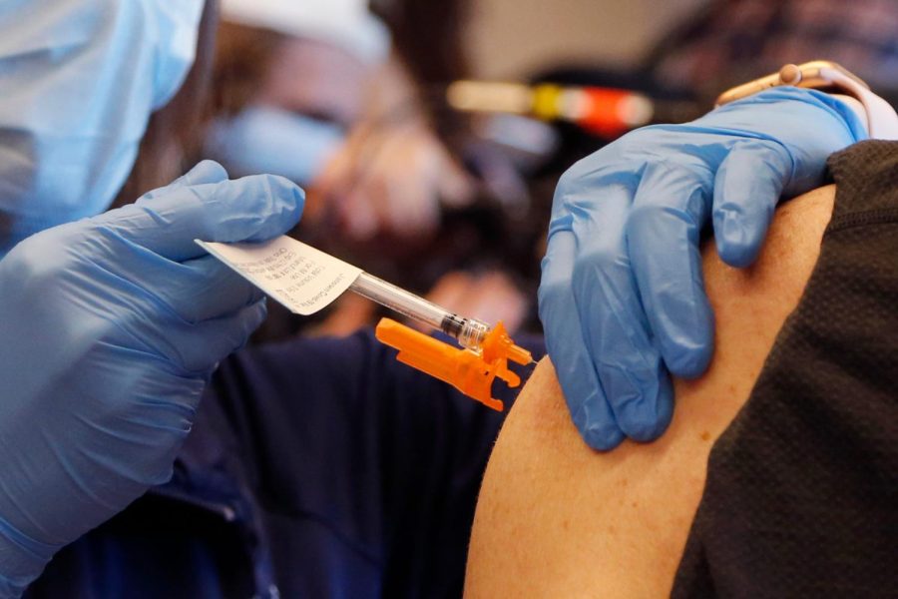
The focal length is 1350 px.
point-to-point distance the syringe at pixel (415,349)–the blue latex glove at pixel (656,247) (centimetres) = 9.9
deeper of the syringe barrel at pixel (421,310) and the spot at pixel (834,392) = syringe barrel at pixel (421,310)
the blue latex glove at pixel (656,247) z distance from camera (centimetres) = 47.6
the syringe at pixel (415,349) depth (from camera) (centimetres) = 50.8
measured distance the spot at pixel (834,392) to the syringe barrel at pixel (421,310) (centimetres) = 17.4
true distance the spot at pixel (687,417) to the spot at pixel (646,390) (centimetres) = 1.7
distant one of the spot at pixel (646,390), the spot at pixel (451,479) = spot at pixel (451,479)
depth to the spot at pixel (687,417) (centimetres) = 45.9
